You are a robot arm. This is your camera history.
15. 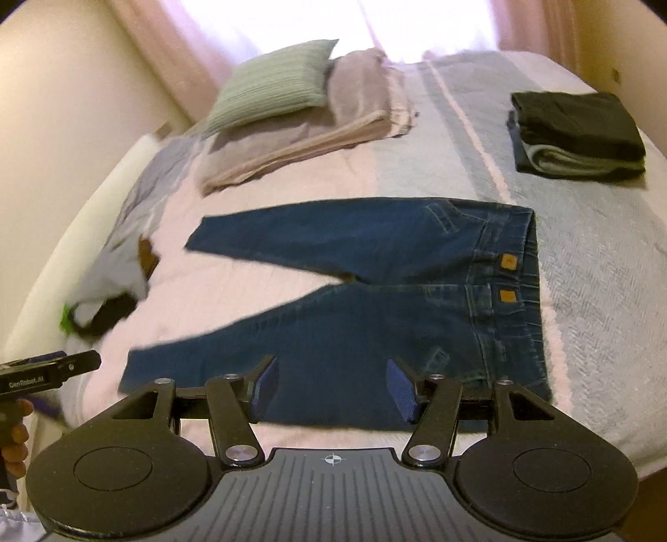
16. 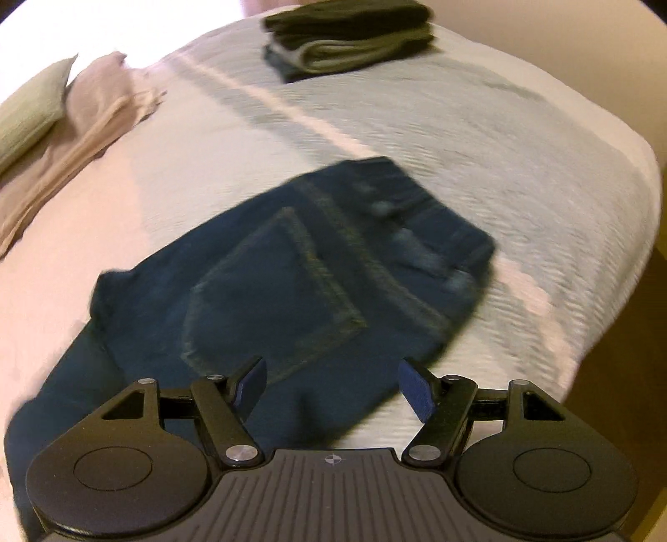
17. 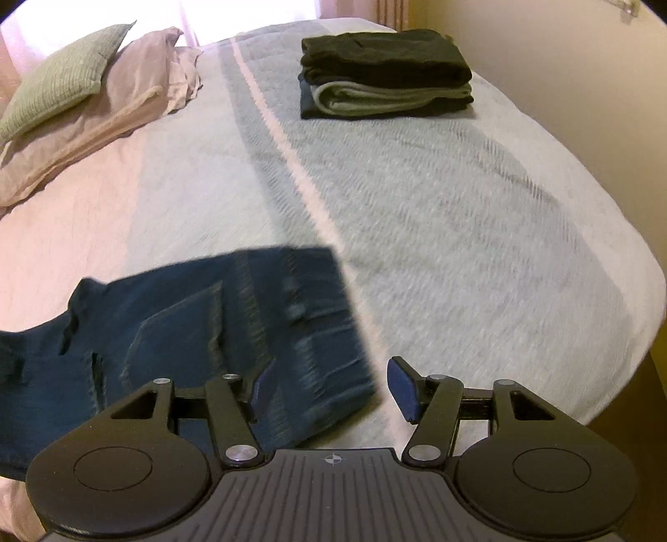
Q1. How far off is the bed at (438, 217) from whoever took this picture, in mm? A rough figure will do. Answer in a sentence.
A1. The distance between the camera and the bed at (438, 217) comes out to 356 mm.

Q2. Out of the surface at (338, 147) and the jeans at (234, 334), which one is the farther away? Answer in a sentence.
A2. Between the surface at (338, 147) and the jeans at (234, 334), the greater distance from the camera belongs to the surface at (338, 147).

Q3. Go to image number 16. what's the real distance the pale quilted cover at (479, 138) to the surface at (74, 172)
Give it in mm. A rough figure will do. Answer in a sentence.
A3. The real-world distance between the pale quilted cover at (479, 138) and the surface at (74, 172) is approximately 810 mm.

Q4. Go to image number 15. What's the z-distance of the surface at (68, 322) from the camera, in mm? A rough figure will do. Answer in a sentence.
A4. From where the picture was taken, the surface at (68, 322) is about 782 mm away.

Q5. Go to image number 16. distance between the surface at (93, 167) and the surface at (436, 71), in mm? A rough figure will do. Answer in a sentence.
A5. The estimated distance from the surface at (436, 71) to the surface at (93, 167) is 770 mm.

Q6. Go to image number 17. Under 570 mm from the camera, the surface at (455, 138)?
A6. Yep

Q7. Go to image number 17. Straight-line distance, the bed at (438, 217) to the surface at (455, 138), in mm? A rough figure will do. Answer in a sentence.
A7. A string stretched from the bed at (438, 217) to the surface at (455, 138) would measure 193 mm.

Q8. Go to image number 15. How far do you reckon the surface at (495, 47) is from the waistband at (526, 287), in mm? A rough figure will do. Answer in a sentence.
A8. The segment joining the surface at (495, 47) and the waistband at (526, 287) has a length of 1716 mm.

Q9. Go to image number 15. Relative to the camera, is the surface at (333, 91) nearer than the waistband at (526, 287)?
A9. Nope

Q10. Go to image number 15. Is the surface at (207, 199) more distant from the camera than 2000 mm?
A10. Nope

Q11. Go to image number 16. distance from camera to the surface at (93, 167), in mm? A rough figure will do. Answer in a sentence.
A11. Seen from the camera, the surface at (93, 167) lies at a depth of 535 mm.

